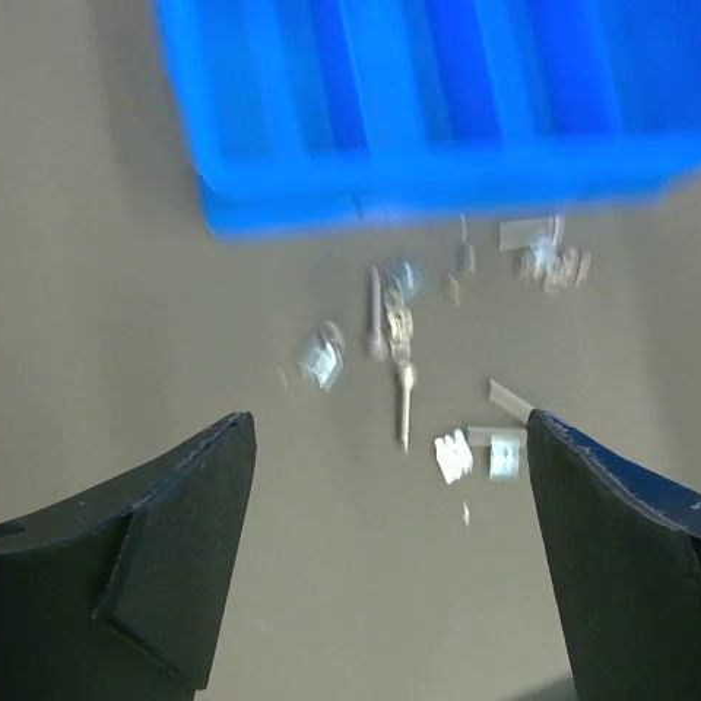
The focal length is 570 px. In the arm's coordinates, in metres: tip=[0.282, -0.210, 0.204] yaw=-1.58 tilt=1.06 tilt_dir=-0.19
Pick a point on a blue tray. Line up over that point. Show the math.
Blue tray: pixel (330, 110)
Where the gripper would land: (288, 435)
Error right in the image ~ 0.017 m
Error up in the image ~ 0.197 m
Image right, in the arm's axes = (cos(yaw), sin(yaw)) = (cos(-1.58), sin(-1.58)) = (-0.009, -1.000)
Image up, in the arm's axes = (-sin(yaw), cos(yaw)) = (1.000, -0.009)
Move = error right * image right + error up * image up = 0.017 * (-0.009, -1.000) + 0.197 * (1.000, -0.009) = (0.197, -0.019) m
Target = tip + move = (0.282, -0.210) + (0.197, -0.019) = (0.479, -0.229) m
Length of the move = sqrt(0.197**2 + (-0.019)**2) = 0.198 m
Lined up already (within 0.02 m)? 0.198 >= 0.02, so no
